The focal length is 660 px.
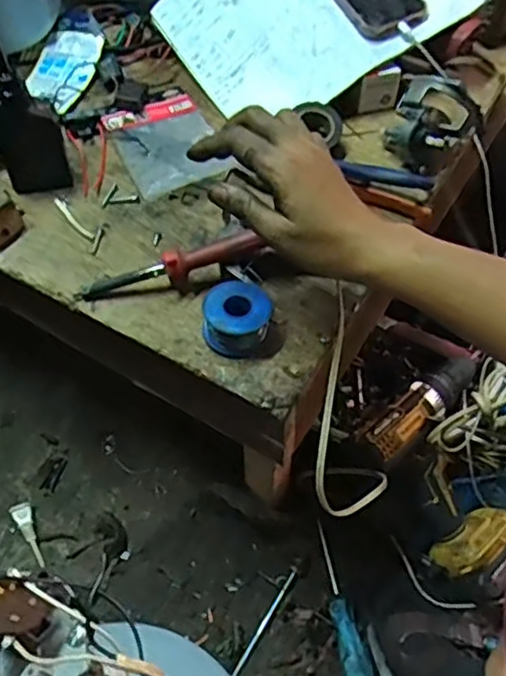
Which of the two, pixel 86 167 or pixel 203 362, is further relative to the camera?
pixel 86 167

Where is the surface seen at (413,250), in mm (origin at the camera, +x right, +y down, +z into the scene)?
(104, -57, 426)

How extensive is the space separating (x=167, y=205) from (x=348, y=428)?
33.9 centimetres

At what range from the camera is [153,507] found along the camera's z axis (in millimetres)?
790

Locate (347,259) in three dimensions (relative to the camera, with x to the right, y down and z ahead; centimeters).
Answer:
(6.2, -5.1, 43.3)

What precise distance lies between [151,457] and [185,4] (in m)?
0.538

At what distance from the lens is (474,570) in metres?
0.658

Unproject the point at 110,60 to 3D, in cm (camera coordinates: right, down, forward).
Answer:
(-15.5, -30.0, 72.5)

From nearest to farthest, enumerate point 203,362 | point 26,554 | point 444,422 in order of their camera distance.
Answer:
1. point 203,362
2. point 444,422
3. point 26,554

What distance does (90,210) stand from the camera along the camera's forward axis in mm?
623

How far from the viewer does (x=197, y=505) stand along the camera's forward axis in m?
0.754

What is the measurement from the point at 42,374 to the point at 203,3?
1.625ft

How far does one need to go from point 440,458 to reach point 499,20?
510 millimetres

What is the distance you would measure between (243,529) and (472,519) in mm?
258

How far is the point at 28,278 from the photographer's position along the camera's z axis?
569 mm

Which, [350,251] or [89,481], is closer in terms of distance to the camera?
[350,251]

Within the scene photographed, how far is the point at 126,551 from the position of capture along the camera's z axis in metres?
0.765

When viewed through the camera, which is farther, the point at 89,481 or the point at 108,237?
the point at 89,481

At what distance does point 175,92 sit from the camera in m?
0.724

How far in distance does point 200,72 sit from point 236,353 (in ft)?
1.215

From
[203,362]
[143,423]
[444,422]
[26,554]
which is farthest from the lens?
[143,423]

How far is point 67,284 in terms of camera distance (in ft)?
1.854

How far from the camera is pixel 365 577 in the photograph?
74.4 centimetres
